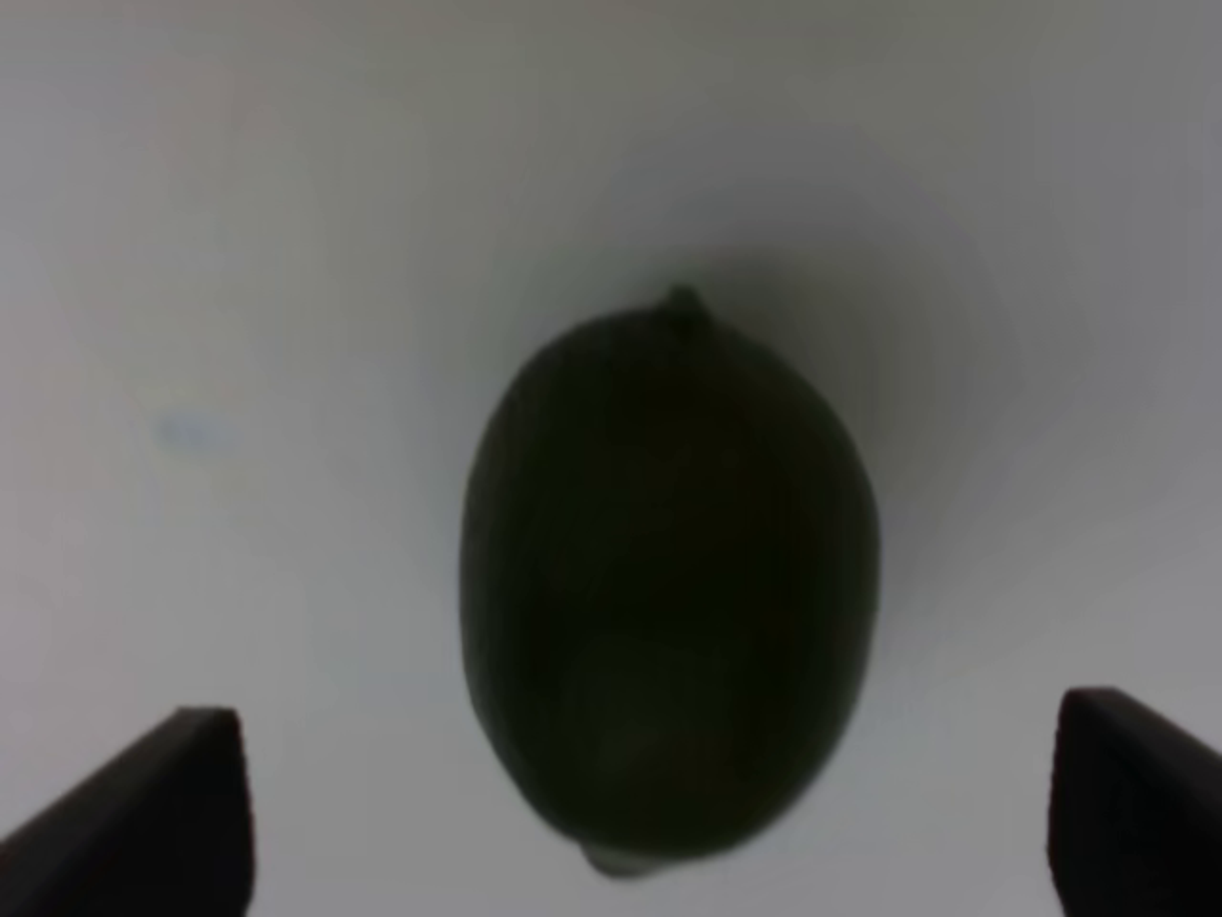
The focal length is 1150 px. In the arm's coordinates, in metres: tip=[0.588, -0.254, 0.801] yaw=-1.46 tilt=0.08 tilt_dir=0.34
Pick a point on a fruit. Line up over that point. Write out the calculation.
Fruit: pixel (669, 595)
Going straight down, the gripper lands at: (647, 647)
Offset right in the image: about 0.003 m
Offset up in the image: about 0.006 m
Image right, in the arm's axes = (cos(yaw), sin(yaw)) = (cos(-1.46), sin(-1.46)) = (0.111, -0.994)
Image up, in the arm's axes = (-sin(yaw), cos(yaw)) = (0.994, 0.111)
Move = offset right * image right + offset up * image up = 0.003 * (0.111, -0.994) + 0.006 * (0.994, 0.111) = (0.006, -0.002) m
Goal = tip + move = (0.588, -0.254) + (0.006, -0.002) = (0.594, -0.256) m
Length of the move = sqrt(0.006^2 + (-0.002)^2) = 0.006 m
Lined up to begin with (within 0.02 m)? 0.006 < 0.02, so yes
